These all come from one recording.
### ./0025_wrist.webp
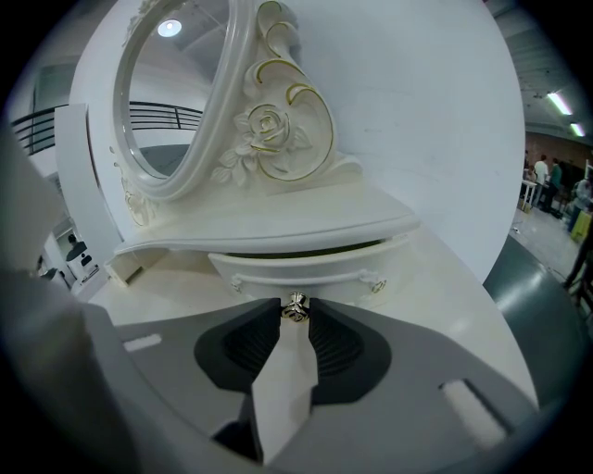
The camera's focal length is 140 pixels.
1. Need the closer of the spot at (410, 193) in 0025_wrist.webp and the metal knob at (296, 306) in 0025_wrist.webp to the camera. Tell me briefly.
The metal knob at (296, 306) in 0025_wrist.webp is nearer the lens.
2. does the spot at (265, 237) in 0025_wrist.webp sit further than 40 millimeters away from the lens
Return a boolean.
True
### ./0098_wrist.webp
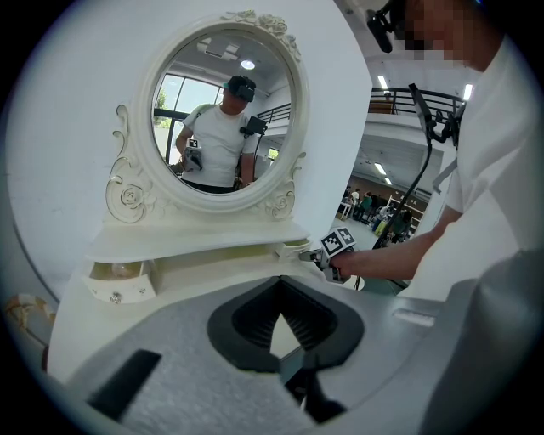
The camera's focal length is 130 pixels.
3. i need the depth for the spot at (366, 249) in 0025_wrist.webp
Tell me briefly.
About 99 millimeters.
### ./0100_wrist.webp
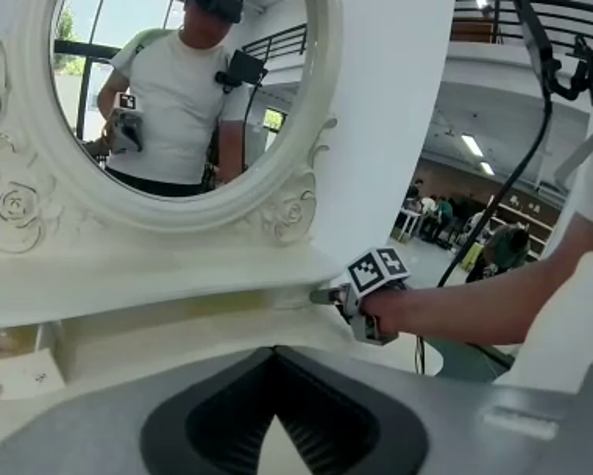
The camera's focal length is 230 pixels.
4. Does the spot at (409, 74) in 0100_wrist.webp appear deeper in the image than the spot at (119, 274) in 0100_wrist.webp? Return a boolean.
True
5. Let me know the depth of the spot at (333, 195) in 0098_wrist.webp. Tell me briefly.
About 853 millimeters.
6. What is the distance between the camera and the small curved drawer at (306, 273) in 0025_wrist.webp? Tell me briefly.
Roughly 107 millimeters from the viewpoint.
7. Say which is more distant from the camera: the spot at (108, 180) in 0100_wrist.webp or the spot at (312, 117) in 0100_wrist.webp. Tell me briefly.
Probably the spot at (312, 117) in 0100_wrist.webp.
